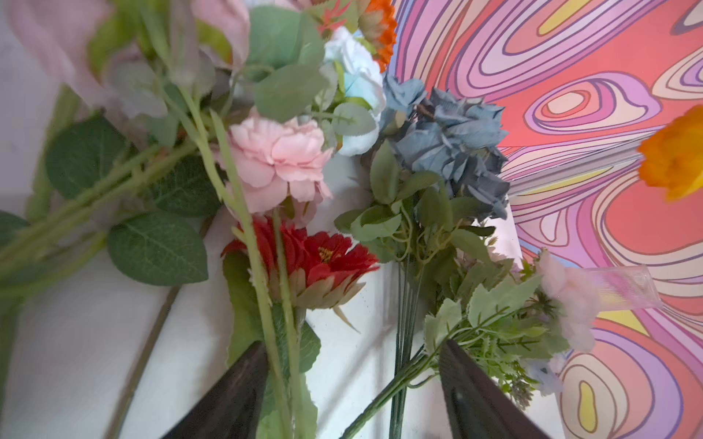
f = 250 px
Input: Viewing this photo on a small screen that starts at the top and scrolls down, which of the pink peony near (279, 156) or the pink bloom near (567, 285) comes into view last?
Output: The pink bloom
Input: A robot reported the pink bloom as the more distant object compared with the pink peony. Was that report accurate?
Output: Yes
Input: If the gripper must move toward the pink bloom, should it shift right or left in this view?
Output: Right
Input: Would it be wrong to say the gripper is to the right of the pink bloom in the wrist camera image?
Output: Yes
